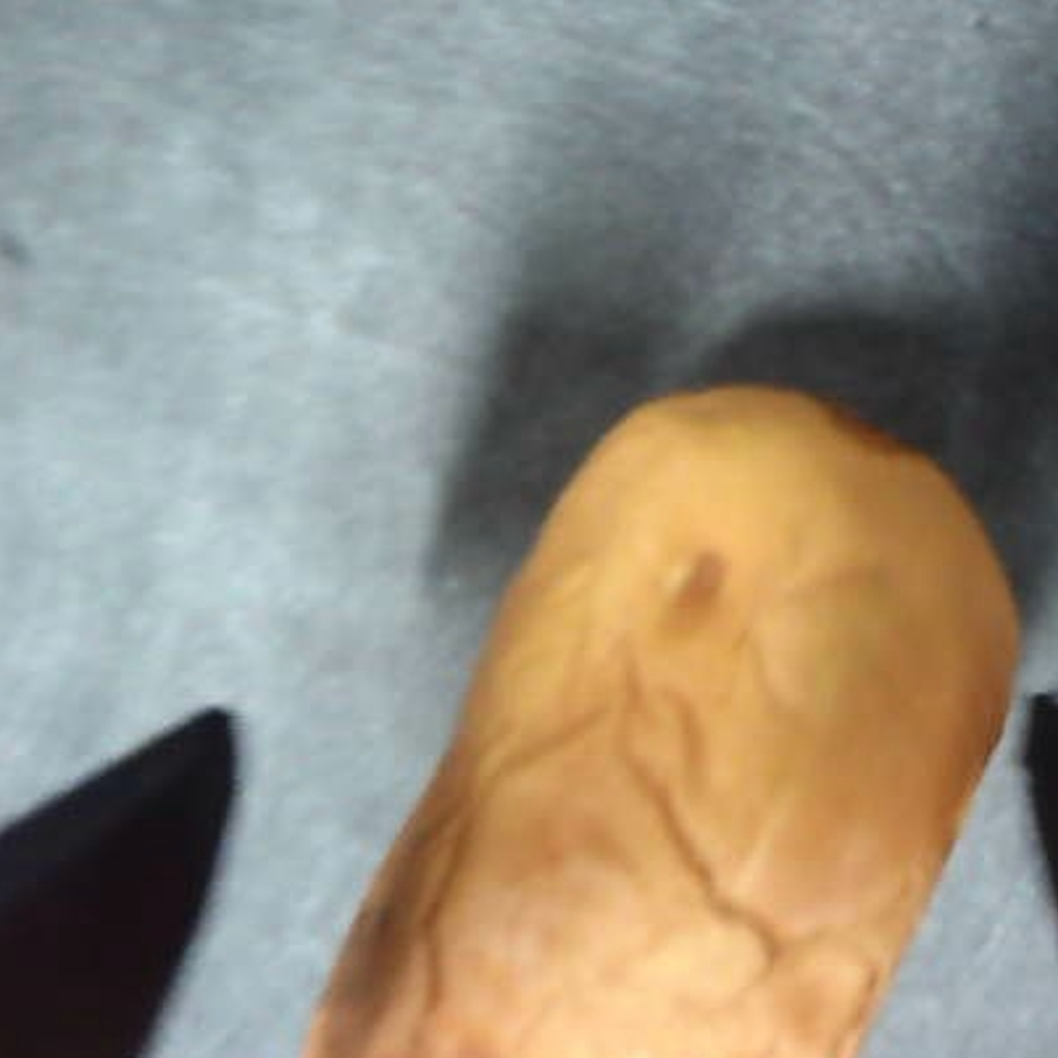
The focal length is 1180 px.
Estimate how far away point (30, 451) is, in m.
0.155
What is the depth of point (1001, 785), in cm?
13.8
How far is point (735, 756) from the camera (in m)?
0.095
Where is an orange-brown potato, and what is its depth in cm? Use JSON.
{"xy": [654, 882], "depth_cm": 9.6}
